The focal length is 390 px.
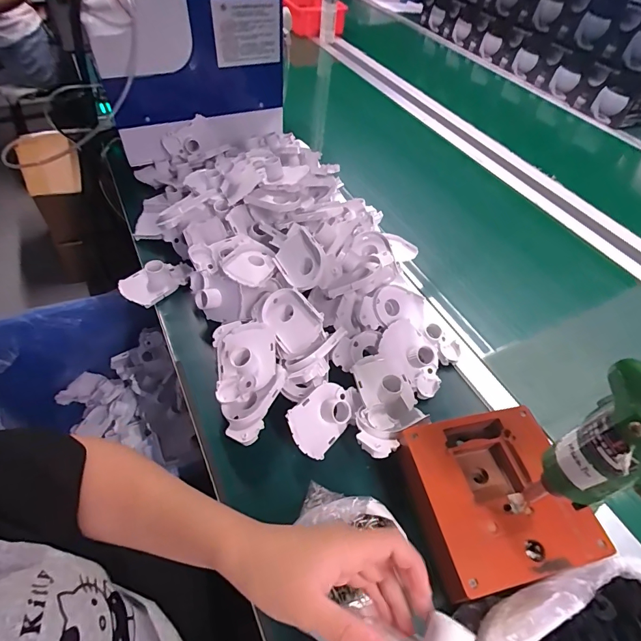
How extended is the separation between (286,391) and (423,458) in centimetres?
17.2

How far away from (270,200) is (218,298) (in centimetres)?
17.9

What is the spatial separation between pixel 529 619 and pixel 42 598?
1.183 ft

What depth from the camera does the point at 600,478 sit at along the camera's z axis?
0.249m

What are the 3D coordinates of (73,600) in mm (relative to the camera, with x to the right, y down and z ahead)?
(-158, 180, 250)

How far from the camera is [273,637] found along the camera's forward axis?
36.7 centimetres

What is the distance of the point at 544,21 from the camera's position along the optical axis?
115.2 centimetres

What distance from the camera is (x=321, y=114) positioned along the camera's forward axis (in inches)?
57.12

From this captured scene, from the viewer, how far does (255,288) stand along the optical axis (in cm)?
53.7

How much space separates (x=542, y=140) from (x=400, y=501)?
1.354 m

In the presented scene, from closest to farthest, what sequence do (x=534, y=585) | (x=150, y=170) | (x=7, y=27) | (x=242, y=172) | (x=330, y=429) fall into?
(x=534, y=585) → (x=330, y=429) → (x=242, y=172) → (x=150, y=170) → (x=7, y=27)

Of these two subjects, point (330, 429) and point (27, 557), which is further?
point (330, 429)

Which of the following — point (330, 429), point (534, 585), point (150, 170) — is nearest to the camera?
point (534, 585)

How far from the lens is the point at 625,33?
962 mm

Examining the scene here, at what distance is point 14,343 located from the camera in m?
0.698

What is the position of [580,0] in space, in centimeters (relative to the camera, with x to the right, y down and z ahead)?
(68.6, -84.2, 102.7)

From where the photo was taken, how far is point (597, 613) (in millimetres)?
357

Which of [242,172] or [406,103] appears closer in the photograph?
[242,172]

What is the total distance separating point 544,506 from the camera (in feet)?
1.215

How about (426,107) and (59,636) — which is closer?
(59,636)

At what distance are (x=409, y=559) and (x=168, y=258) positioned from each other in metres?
0.540

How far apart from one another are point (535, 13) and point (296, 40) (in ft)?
2.404

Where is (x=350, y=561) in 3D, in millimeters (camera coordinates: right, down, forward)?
(20, 157, 253)
